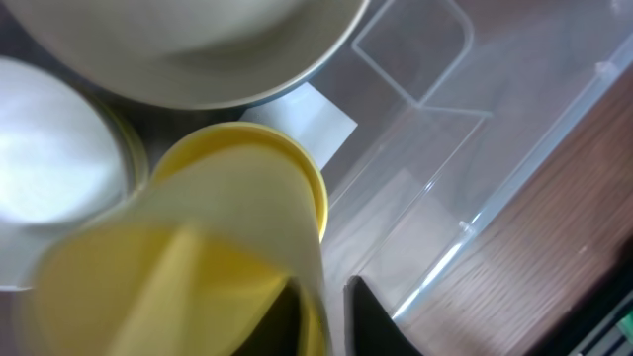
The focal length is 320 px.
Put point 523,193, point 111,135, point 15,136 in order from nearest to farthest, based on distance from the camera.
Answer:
point 111,135, point 15,136, point 523,193

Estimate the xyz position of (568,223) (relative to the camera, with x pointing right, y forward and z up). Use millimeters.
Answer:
(220, 280, -40)

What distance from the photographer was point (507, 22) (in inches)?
9.82

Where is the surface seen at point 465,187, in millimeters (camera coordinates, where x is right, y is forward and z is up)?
(122, 266, -7)

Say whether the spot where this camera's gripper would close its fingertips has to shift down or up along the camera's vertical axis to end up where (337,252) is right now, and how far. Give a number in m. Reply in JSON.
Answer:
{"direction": "down", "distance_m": 0.027}

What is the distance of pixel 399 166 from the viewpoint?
0.257 m

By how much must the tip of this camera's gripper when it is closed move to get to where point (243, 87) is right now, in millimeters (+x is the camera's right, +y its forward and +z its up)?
(-36, 63, 79)

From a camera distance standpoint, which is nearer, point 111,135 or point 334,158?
point 111,135

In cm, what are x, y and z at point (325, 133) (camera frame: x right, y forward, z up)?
(0.5, 24.7, 3.4)

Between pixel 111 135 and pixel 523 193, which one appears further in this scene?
pixel 523 193

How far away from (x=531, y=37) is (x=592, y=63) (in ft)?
0.197

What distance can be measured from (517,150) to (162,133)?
0.922 ft

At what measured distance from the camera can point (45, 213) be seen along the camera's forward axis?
0.691 feet

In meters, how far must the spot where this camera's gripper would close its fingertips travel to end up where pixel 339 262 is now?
0.173

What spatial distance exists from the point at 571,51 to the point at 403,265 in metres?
0.222

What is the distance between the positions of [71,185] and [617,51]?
0.428m

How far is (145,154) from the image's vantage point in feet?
0.739

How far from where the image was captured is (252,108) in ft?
0.779

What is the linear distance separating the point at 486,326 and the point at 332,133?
222mm

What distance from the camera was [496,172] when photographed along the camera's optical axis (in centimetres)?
26.7

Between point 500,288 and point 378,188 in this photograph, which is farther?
point 500,288

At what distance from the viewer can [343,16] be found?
15.0 centimetres

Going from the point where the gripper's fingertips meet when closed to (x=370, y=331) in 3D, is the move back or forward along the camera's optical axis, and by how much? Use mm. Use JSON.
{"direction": "back", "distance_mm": 34}

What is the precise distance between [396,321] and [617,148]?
243 mm

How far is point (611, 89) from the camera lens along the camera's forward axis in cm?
26.7

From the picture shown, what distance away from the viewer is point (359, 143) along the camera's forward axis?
0.251 m

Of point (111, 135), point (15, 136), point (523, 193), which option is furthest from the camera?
point (523, 193)
